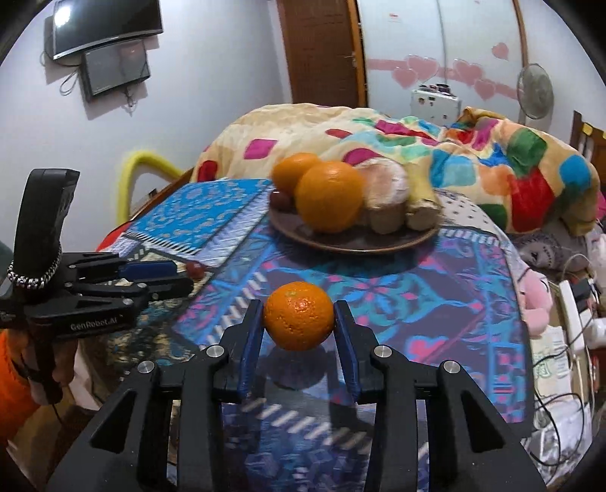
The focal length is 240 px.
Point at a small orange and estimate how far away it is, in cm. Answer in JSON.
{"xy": [297, 311], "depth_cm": 10.6}
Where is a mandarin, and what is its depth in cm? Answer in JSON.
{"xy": [329, 195], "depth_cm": 18.6}
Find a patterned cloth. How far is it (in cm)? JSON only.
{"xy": [440, 299], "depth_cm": 15.5}
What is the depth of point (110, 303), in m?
0.109
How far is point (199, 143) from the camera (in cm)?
145.9
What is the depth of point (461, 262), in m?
0.178
